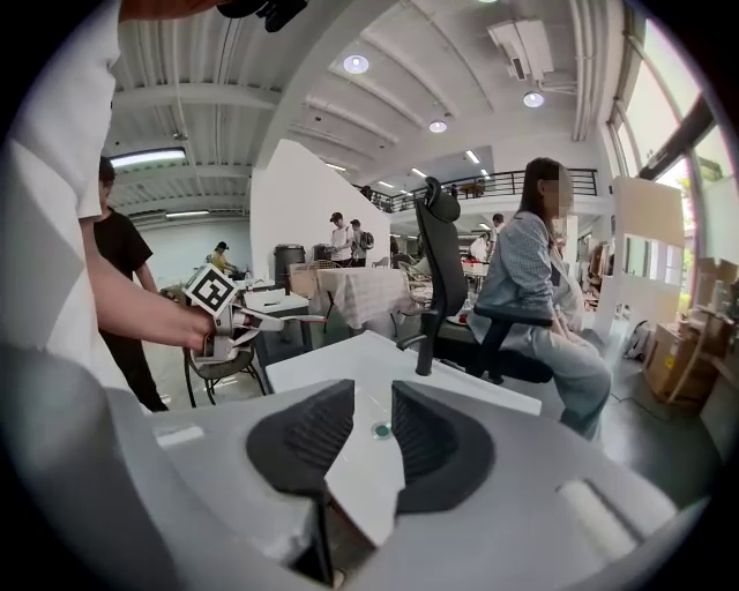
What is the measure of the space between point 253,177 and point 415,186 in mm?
6186

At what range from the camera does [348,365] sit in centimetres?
50.0

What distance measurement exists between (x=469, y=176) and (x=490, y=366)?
273.13 inches

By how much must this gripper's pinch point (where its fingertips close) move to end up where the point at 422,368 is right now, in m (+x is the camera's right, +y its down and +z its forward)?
(0.147, 0.149, 0.339)

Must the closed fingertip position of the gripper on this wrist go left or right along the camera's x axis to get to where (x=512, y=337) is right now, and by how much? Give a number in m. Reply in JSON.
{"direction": "right", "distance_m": 0.503}

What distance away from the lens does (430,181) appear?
710 millimetres

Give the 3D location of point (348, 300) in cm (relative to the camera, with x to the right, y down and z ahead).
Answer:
(-16.6, 4.3, 127.8)

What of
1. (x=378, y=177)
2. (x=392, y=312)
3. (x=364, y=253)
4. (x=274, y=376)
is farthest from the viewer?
(x=378, y=177)

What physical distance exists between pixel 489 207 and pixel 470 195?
979 millimetres

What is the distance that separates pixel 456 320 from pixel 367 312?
72.1 centimetres

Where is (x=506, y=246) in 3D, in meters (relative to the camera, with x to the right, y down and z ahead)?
(0.484, -0.173, 0.520)

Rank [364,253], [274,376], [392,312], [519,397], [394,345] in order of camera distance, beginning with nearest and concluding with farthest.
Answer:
[519,397]
[274,376]
[394,345]
[392,312]
[364,253]

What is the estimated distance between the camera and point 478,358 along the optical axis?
1.754ft

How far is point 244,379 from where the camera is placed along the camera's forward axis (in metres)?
1.417

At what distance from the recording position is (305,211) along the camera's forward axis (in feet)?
10.902

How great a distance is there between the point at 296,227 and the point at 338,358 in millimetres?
3393

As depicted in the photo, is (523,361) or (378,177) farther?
(378,177)

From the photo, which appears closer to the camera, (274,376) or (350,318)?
(274,376)

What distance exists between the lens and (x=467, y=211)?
5099 mm

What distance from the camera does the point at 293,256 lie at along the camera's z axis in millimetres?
3113

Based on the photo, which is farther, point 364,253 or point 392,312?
point 364,253

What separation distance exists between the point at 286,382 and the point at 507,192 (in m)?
6.639

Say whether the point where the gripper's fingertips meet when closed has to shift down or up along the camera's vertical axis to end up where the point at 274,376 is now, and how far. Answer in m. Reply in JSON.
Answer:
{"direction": "down", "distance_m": 0.177}

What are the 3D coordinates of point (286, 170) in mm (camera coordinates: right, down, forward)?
(-1665, -2486, 2851)

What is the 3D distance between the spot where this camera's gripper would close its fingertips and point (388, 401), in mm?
323

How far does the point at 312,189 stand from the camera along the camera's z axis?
11.091 ft

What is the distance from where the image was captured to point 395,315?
1.719 m
